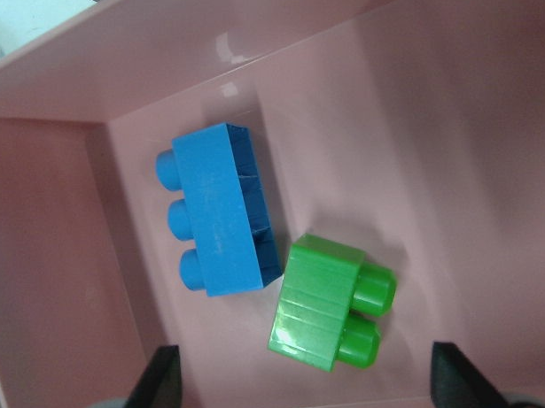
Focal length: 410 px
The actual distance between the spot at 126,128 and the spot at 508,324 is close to 266 millimetres.
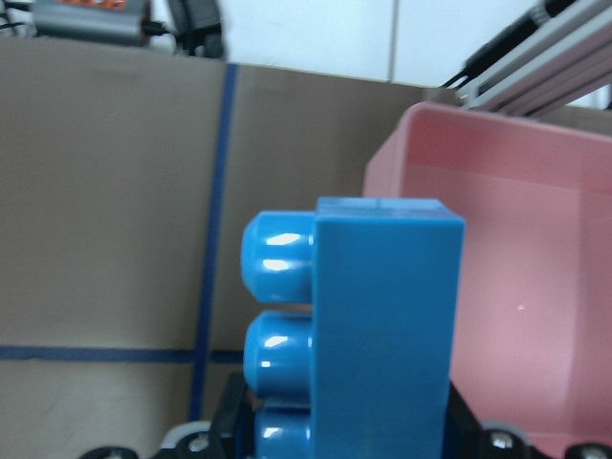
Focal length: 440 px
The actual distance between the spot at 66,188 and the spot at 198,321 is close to 146 millimetres.
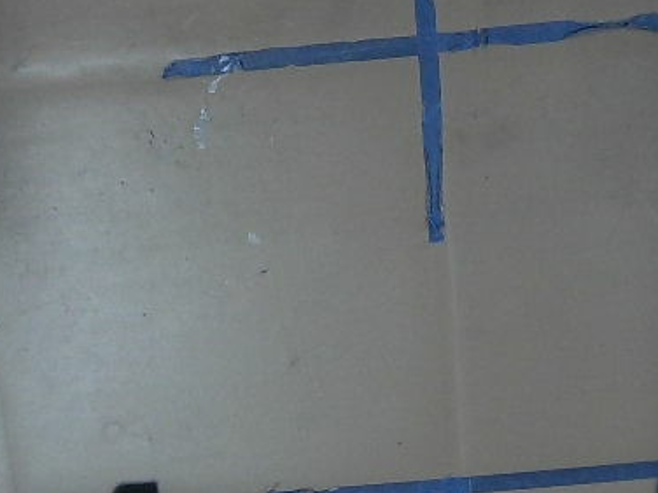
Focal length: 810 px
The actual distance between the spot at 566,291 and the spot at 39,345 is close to 283 millimetres.
